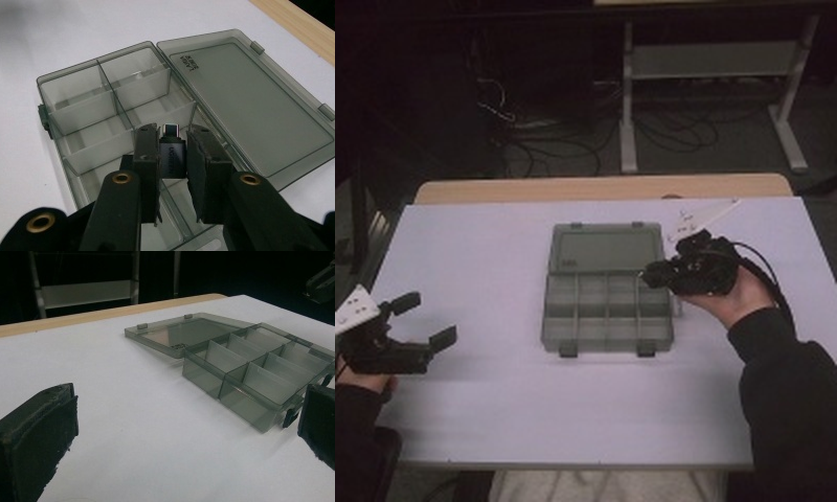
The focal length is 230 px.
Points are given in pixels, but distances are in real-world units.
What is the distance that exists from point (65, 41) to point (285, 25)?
1.073 feet

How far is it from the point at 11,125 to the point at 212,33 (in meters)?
0.271

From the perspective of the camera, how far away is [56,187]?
20.5cm

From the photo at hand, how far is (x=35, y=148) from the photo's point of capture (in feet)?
0.734

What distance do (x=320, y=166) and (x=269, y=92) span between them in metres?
0.095

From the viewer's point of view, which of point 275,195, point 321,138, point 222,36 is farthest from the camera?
point 222,36

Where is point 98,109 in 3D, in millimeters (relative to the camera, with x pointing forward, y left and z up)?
(225, 70, 16)

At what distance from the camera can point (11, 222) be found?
18.7 centimetres

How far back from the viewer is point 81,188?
0.206 metres

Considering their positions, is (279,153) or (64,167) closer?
(64,167)

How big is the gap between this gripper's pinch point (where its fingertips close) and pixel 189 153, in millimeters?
25

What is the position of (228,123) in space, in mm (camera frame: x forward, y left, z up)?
(249, -65, 2)

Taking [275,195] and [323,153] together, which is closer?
[275,195]

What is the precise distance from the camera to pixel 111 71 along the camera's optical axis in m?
0.251

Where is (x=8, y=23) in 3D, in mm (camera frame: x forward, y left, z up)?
(325, 242, 156)

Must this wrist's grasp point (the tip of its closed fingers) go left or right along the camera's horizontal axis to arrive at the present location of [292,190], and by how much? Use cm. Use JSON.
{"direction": "right", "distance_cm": 11.6}

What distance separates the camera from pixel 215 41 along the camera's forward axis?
309 millimetres

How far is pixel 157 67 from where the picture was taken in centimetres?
26.6

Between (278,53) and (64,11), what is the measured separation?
12.80 inches

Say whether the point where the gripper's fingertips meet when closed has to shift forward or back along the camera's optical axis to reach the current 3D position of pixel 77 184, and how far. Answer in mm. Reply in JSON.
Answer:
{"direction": "forward", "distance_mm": 95}

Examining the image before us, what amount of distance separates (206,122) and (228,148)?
0.128 feet

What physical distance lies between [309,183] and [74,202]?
0.724 feet

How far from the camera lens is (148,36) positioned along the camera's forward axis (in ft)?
1.065

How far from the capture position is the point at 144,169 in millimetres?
66

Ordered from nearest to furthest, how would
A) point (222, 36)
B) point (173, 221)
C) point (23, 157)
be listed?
1. point (173, 221)
2. point (23, 157)
3. point (222, 36)

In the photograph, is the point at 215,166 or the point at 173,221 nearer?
the point at 215,166

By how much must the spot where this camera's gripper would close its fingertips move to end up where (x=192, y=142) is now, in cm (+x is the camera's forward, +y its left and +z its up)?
(-2.6, -0.9, 0.2)
